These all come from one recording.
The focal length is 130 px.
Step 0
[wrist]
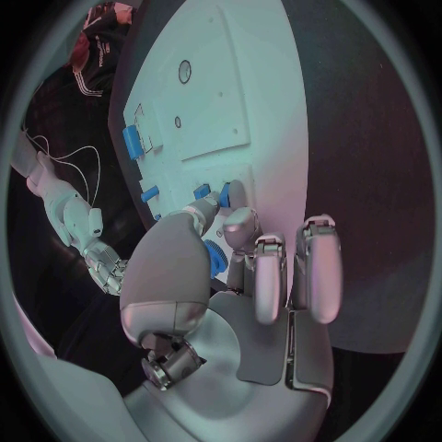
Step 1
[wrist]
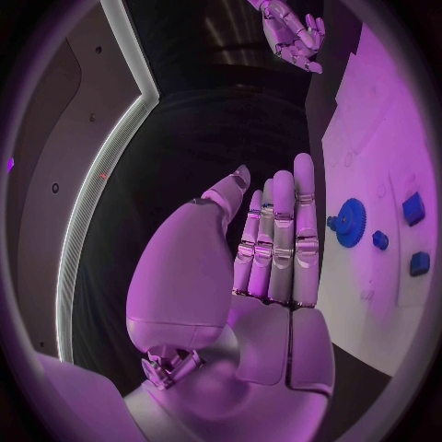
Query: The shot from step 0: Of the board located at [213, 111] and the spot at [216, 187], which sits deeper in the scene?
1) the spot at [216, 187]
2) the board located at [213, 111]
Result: 1
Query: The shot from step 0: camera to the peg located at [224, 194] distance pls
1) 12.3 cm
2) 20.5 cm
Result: 1
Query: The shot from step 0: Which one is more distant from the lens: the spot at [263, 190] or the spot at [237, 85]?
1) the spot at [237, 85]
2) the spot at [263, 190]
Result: 2
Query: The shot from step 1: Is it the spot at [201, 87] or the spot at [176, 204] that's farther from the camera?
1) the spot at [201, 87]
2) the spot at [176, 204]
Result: 1
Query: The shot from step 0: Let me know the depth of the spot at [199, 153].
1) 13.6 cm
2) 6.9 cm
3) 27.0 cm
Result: 1
